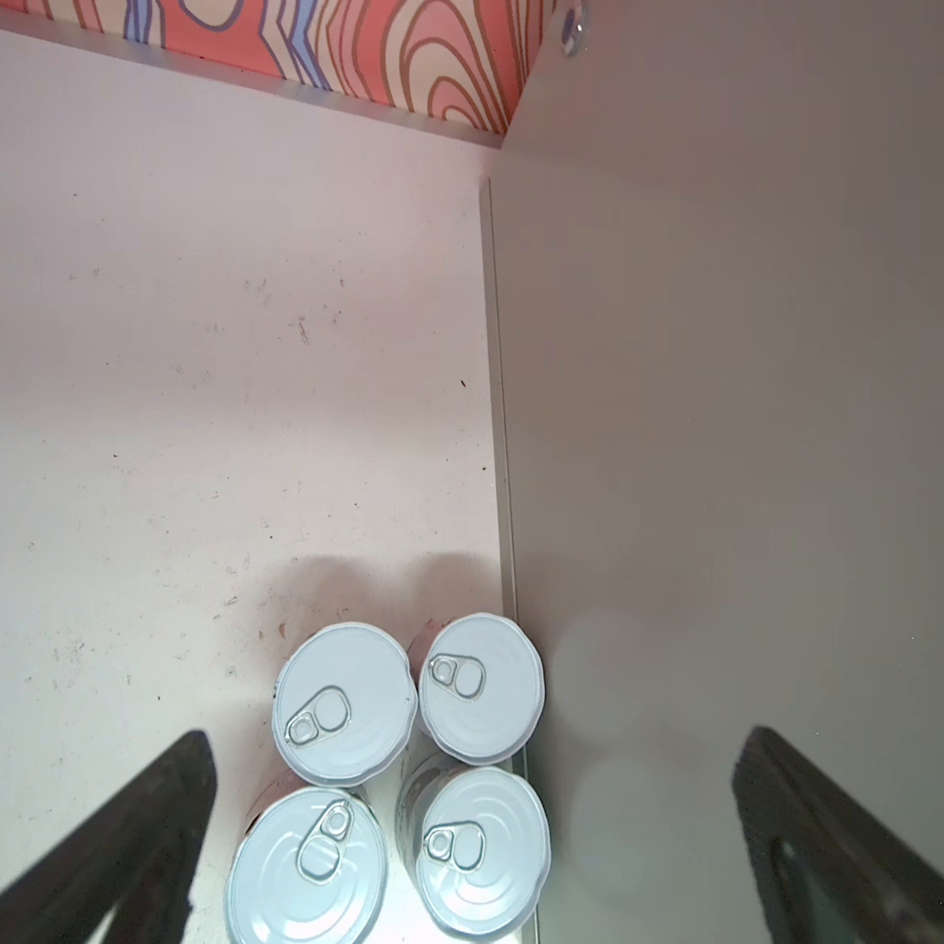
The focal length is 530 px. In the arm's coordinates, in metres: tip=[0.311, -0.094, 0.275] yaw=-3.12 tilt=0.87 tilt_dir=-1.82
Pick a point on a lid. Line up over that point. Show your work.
Lid: pixel (344, 693)
Going straight down, the gripper lands at: (347, 710)
Error right in the image ≈ -0.002 m
Error up in the image ≈ 0.007 m
Image right, in the arm's axes = (cos(yaw), sin(yaw)) = (cos(-3.12), sin(-3.12)) = (-1.000, -0.022)
Image up, in the arm's axes = (-sin(yaw), cos(yaw)) = (0.022, -1.000)
Move = error right · image right + error up · image up = -0.002 · (-1.000, -0.022) + 0.007 · (0.022, -1.000) = (0.002, -0.007) m
Goal = tip + move = (0.311, -0.094) + (0.002, -0.007) = (0.313, -0.101) m
Length of the move = √(0.002² + (-0.007)²) = 0.007 m
Lined up to begin with (within 0.02 m)? 0.007 < 0.02, so yes
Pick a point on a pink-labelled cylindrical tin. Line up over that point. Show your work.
Pink-labelled cylindrical tin: pixel (476, 663)
Going straight down, the gripper lands at: (347, 710)
Error right in the image ≈ 0.070 m
Error up in the image ≈ 0.021 m
Image right, in the arm's axes = (cos(yaw), sin(yaw)) = (cos(-3.12), sin(-3.12)) = (-1.000, -0.022)
Image up, in the arm's axes = (-sin(yaw), cos(yaw)) = (0.022, -1.000)
Move = error right · image right + error up · image up = 0.070 · (-1.000, -0.022) + 0.021 · (0.022, -1.000) = (-0.070, -0.023) m
Goal = tip + move = (0.311, -0.094) + (-0.070, -0.023) = (0.241, -0.117) m
Length of the move = √((-0.070)² + (-0.023)²) = 0.074 m
Lined up to begin with (within 0.02 m)? 0.074 ≥ 0.02, so no
